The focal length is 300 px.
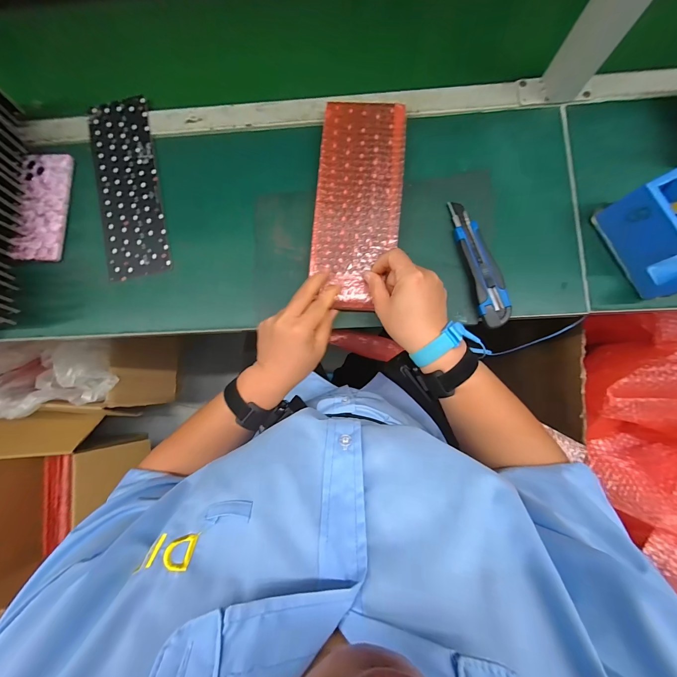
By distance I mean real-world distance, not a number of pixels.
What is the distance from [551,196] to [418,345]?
29.2cm

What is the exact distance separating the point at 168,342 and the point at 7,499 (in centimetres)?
71.2

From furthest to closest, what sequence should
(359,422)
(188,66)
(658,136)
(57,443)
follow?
(57,443), (188,66), (658,136), (359,422)

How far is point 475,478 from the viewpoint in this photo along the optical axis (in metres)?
0.246

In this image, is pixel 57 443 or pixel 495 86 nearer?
pixel 495 86

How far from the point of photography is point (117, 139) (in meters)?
0.460

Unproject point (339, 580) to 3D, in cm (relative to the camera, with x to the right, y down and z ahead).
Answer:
(0.1, 14.5, 18.2)

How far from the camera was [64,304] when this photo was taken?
442mm

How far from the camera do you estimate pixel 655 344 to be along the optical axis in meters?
0.589

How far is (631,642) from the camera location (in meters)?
0.166

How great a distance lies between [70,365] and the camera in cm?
74.9

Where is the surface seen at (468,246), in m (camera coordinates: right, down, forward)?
(0.173, -0.122, 0.404)

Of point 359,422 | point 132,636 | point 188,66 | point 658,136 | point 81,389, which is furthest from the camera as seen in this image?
point 81,389

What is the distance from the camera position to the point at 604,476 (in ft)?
1.693

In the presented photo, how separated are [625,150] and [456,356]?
43.5 centimetres

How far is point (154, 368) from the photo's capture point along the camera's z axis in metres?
0.880

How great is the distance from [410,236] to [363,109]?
18.7 cm

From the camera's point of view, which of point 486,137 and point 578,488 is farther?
point 486,137

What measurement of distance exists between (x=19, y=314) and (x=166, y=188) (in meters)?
0.267

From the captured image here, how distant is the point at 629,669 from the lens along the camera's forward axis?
0.529ft

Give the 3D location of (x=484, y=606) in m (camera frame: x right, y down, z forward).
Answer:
(0.085, 0.156, 0.177)

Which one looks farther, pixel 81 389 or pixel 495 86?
pixel 81 389

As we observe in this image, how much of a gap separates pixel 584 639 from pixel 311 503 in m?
0.166
